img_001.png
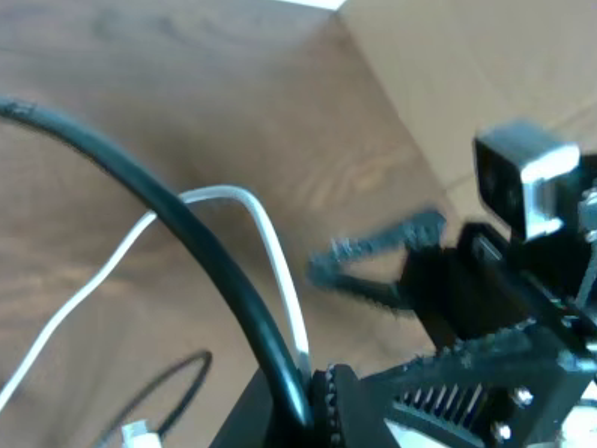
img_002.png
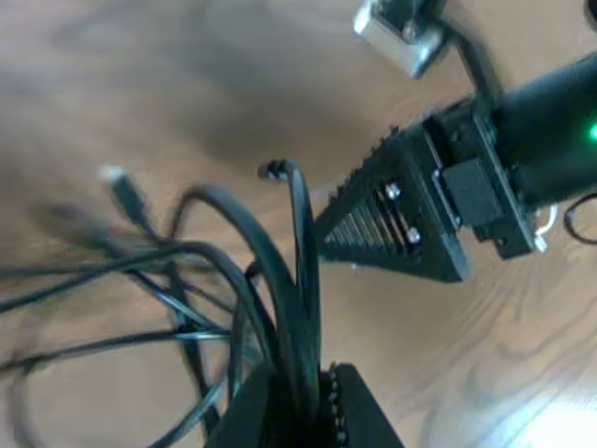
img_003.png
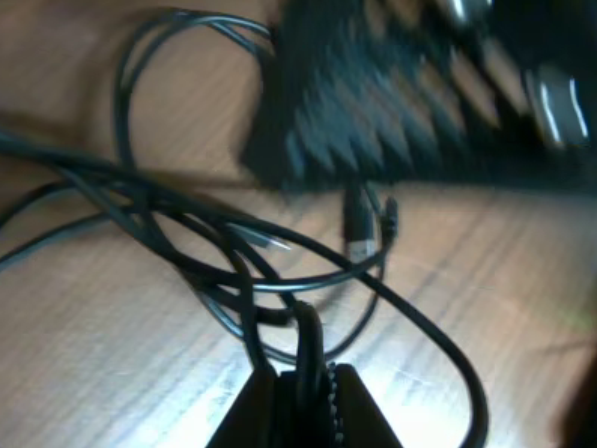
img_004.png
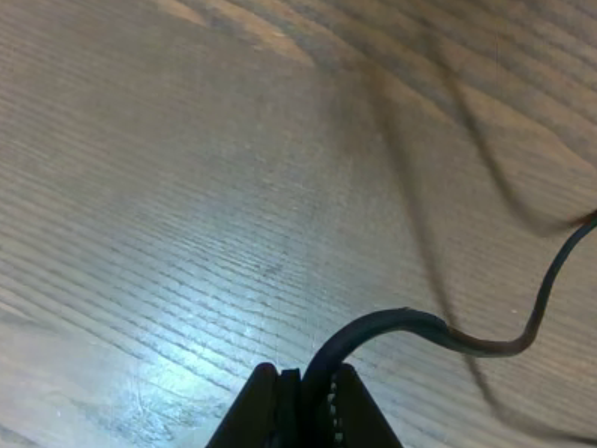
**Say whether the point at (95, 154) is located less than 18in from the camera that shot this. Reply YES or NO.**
YES

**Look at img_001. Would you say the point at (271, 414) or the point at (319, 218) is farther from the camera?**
point at (319, 218)

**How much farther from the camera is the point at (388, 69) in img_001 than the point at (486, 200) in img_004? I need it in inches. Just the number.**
25.4

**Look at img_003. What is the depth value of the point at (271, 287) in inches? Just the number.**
9.6

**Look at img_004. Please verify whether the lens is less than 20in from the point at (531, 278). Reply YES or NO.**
YES

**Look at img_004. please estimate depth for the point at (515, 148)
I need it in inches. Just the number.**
10.0

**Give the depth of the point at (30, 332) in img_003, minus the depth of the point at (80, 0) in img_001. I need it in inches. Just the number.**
-11.9

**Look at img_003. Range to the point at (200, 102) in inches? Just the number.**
9.7

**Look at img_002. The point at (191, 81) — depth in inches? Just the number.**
18.1

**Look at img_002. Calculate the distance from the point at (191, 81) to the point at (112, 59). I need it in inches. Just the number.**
2.8

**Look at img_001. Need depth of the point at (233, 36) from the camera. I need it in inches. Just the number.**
26.9

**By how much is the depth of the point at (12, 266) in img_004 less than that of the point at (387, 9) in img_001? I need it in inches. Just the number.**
23.9

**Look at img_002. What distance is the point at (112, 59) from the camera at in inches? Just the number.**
16.7

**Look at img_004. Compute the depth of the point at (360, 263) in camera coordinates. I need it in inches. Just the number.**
10.3

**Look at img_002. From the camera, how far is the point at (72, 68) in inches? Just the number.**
15.8

